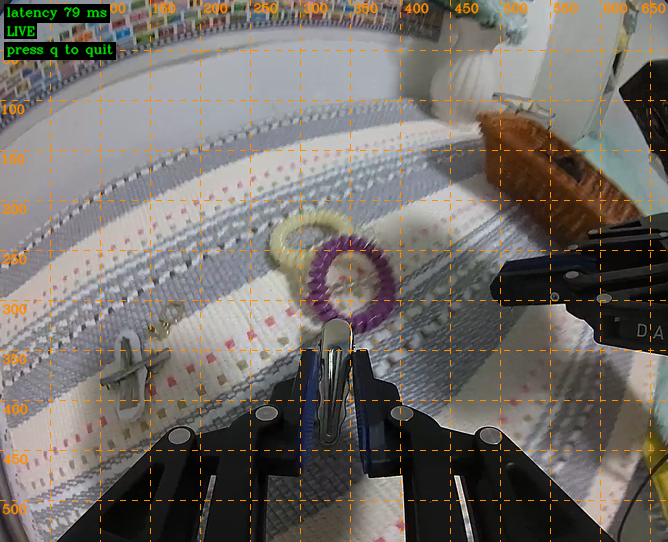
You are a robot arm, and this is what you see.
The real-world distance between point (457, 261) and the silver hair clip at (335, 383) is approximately 0.13 meters.
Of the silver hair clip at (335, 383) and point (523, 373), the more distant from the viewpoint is point (523, 373).
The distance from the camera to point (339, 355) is 0.12 meters.
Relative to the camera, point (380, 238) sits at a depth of 0.20 meters.
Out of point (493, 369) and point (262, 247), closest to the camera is point (493, 369).
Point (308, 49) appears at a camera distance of 0.26 meters.
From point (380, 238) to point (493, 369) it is 0.11 meters.
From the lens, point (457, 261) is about 0.19 meters away.
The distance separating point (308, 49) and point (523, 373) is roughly 0.37 meters.
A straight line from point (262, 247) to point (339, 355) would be 0.10 meters long.
